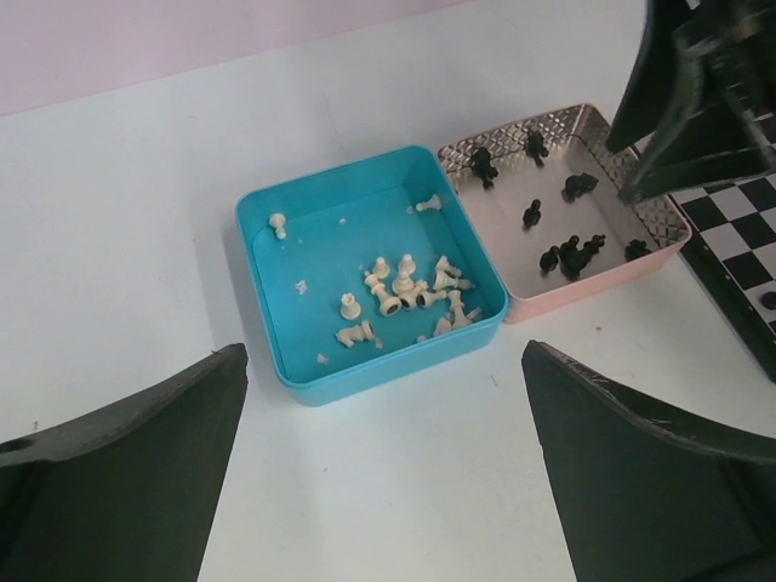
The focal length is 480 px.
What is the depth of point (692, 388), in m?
0.381
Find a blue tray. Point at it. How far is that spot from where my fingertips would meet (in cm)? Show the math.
Where the fingertips would meet: at (386, 350), depth ≈ 14.9 cm
Blue tray: at (352, 215), depth ≈ 46.1 cm
Ahead = object depth - fingertip depth = 46.1 - 14.9 = 31.2 cm
Right of the fingertips ≈ -3.7 cm
Down from the fingertips ≈ -9.5 cm
Total distance = sqrt(ahead^2 + right^2 + down^2) = sqrt(31.2^2 + (-3.7)^2 + (-9.5)^2) = 32.8 cm
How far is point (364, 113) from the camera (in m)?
0.524
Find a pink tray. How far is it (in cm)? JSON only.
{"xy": [575, 130], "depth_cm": 48.7}
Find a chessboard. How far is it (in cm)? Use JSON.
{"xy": [729, 251], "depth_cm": 41.9}
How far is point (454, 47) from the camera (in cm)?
56.7
